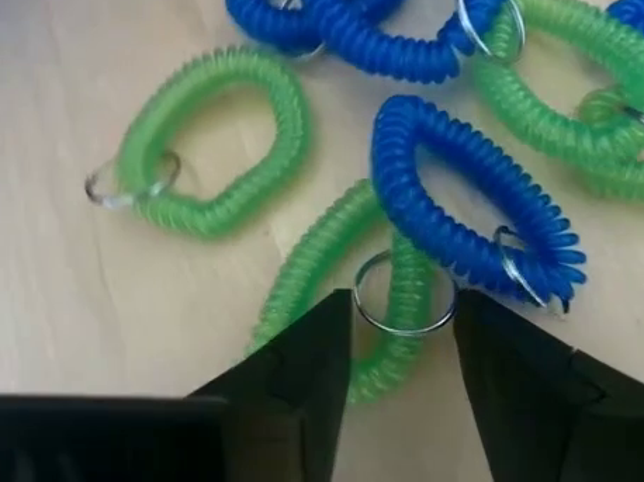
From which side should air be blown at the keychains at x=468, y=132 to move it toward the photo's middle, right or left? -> right
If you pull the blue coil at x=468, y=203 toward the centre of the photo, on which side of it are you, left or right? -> left
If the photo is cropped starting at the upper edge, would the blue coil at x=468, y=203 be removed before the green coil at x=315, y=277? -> yes
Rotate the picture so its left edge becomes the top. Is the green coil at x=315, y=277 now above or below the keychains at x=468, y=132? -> above
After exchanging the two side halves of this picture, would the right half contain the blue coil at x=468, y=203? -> no
